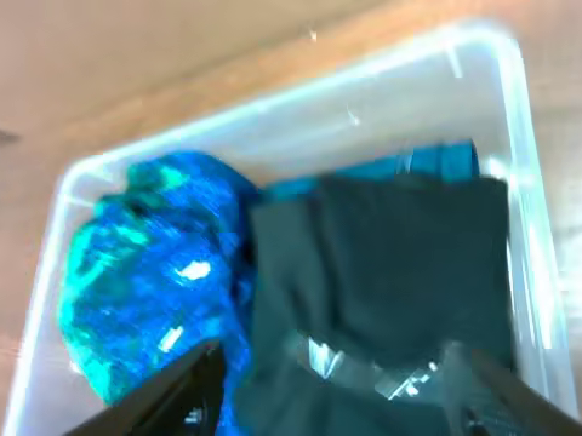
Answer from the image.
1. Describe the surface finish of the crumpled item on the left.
It is shiny and wrinkled, with bright highlights across blue and green areas.
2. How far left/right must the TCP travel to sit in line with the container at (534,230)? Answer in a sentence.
The lateral offset of the container at (534,230) from the gripper fingertips is 0.090 m to the right.
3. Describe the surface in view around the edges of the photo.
It is a brown surface that looks like wood.
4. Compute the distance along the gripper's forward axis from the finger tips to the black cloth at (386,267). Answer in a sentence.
The approach depth from the fingertips to the black cloth at (386,267) is about 0.141 m.
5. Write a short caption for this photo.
Folded and crumpled items in a clear bin
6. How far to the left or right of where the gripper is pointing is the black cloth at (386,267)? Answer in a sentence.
With respect to the gripper tips, the lateral displacement of the black cloth at (386,267) is 0.033 m to the right.
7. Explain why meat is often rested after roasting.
Resting lets the juices settle back into the meat, so less is lost when it is cut.
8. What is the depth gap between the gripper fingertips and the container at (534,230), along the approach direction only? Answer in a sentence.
In the pointing direction, the distance still to close between the jaws and the container at (534,230) is 0.085 m.
